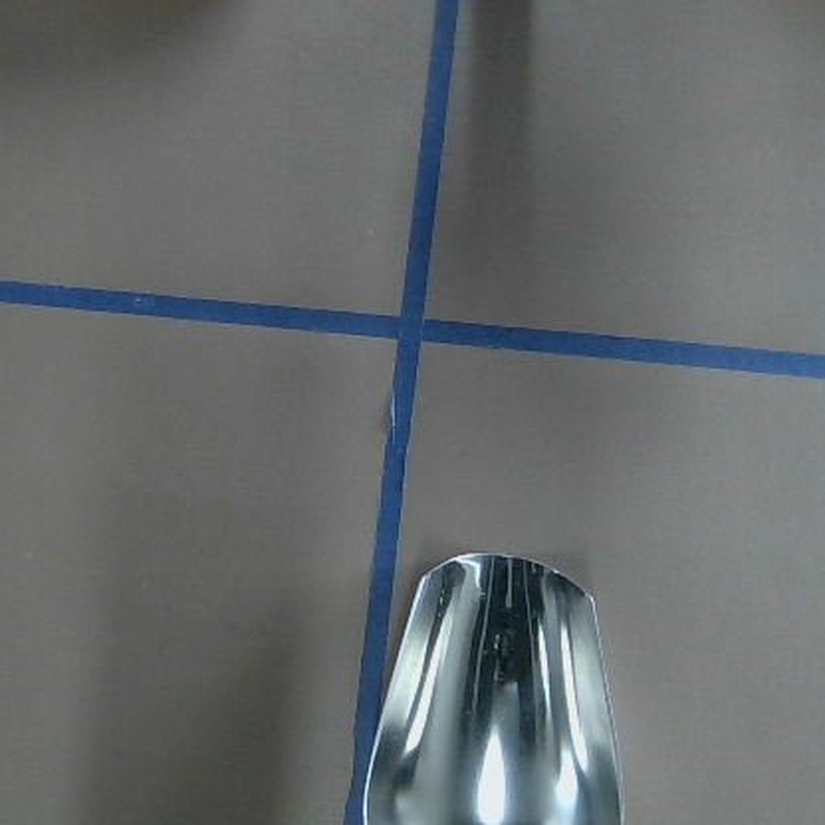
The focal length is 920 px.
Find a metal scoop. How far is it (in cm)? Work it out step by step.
Position in the image: (494, 818)
Opposite edges: (373, 753), (615, 753)
Span in pixels = 615 - 373 = 242 px
Actual span ≈ 9.7 cm
Distance = focal length · actual span / span in pixels = 920 · 9.7 / 242 = 36.9 cm
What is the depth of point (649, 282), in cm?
39.6
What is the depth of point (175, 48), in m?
0.420
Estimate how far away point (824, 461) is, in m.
0.384
